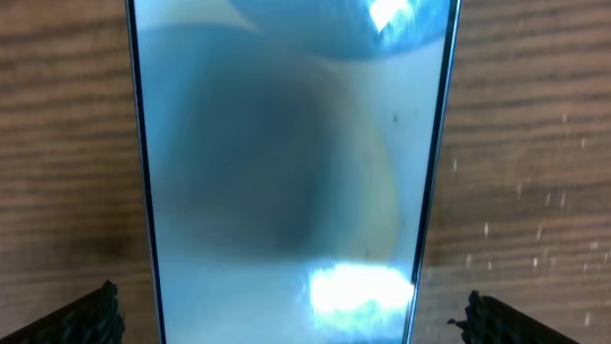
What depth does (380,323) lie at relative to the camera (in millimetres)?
108

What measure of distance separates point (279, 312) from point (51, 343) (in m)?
0.06

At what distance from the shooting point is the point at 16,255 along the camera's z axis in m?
0.11

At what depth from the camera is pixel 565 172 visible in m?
0.10

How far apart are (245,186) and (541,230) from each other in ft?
0.29

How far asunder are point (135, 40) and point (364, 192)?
68 mm

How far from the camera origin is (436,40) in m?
0.09

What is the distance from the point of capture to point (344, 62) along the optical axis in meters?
0.09

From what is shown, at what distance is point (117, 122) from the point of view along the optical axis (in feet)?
0.33

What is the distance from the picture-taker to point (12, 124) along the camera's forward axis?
10.0 centimetres

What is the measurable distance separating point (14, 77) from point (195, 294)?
78mm

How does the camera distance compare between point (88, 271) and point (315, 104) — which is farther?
point (88, 271)

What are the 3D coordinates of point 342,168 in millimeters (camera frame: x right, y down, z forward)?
(10, -1, 96)

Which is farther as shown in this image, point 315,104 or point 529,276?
point 529,276

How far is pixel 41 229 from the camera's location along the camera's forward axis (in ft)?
0.36

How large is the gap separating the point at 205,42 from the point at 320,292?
0.07 m

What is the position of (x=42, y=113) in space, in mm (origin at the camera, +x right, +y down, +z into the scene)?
(-73, -16, 99)

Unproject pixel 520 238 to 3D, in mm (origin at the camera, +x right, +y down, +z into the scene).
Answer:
(64, 20, 109)

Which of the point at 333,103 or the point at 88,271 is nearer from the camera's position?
the point at 333,103

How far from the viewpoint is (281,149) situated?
95mm

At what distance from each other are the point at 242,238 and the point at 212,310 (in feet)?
0.08
